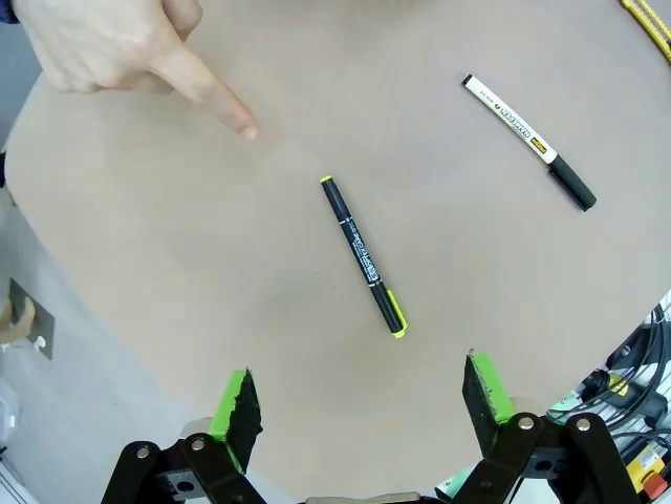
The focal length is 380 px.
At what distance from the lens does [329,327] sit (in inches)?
11.90

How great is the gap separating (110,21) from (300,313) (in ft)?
0.800

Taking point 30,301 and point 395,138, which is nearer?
point 395,138

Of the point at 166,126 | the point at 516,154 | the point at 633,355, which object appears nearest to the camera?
the point at 516,154

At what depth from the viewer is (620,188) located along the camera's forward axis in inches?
9.69

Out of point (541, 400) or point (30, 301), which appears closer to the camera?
point (541, 400)

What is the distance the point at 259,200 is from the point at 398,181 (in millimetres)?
106

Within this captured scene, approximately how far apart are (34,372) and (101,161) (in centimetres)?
202.5

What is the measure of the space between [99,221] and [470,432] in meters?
0.398

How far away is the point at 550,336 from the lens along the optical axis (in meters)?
0.281

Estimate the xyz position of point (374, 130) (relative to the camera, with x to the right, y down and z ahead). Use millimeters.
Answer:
(30, -90, 264)

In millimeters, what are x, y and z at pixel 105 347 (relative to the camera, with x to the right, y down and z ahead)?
(-985, 392, 1403)

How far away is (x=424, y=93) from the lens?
0.253 m

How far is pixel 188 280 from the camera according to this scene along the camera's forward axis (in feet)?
1.017

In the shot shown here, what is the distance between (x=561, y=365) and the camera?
28.6 cm

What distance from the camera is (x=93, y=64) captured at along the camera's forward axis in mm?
138

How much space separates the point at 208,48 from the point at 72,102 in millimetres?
156

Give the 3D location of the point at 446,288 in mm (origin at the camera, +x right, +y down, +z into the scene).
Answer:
(87, 25, 283)

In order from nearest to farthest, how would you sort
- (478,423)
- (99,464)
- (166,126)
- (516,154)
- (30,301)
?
(478,423)
(516,154)
(166,126)
(30,301)
(99,464)

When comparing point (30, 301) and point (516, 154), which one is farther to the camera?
point (30, 301)

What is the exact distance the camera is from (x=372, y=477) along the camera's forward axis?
0.334 metres

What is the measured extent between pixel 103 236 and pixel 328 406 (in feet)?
0.858

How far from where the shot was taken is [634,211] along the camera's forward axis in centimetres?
24.8
